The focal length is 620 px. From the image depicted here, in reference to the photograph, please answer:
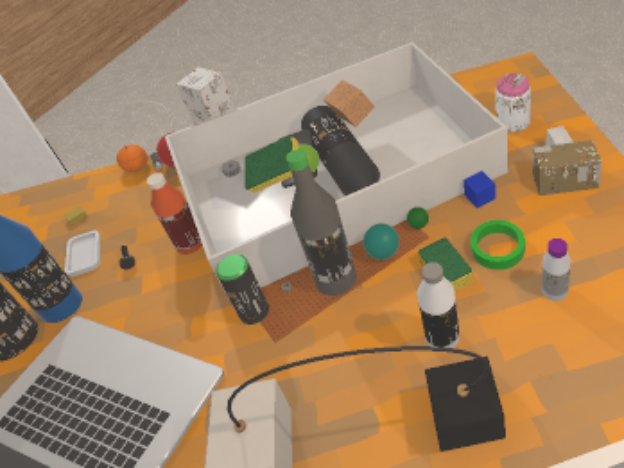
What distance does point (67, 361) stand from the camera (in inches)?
45.74

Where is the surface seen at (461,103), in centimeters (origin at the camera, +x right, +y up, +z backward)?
(32.2, 28.3, -127.9)

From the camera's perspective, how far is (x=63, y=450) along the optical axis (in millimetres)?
1046

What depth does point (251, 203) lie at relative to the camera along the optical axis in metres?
1.336

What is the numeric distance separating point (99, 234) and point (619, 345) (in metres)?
1.034

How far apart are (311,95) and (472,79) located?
40.6 cm

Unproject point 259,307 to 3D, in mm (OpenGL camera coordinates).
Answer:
(-85, -121, -1103)

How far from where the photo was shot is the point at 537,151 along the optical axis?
1141 millimetres

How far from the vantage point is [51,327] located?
1241mm

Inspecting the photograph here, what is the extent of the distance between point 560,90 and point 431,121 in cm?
31.9

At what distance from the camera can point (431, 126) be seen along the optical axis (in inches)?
54.05

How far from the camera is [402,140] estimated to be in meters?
1.362

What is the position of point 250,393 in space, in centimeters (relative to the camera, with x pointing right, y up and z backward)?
(-8.1, -22.0, -92.5)

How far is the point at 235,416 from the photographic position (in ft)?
2.977

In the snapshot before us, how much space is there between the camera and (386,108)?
1.455m
